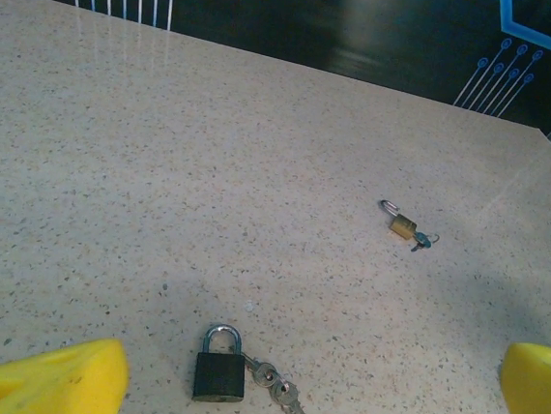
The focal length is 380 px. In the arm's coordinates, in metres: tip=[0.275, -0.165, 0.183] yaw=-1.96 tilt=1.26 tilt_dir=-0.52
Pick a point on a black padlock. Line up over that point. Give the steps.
Black padlock: pixel (219, 367)
Going straight down, the gripper lands: below the picture
Error right in the picture ≈ -0.001 m
Error up in the picture ≈ 0.061 m
Picture right, in the arm's axes = (cos(yaw), sin(yaw)) = (cos(-1.96), sin(-1.96)) = (-0.379, -0.925)
Picture up, in the arm's axes = (-sin(yaw), cos(yaw)) = (0.925, -0.379)
Move = error right × picture right + error up × picture up = -0.001 × (-0.379, -0.925) + 0.061 × (0.925, -0.379) = (0.057, -0.022) m
New position = tip + move = (0.275, -0.165) + (0.057, -0.022) = (0.332, -0.187) m
Distance to move = √(0.057² + (-0.022)²) = 0.061 m
Lined up already (within 0.02 m)? 0.061 ≥ 0.02, so no
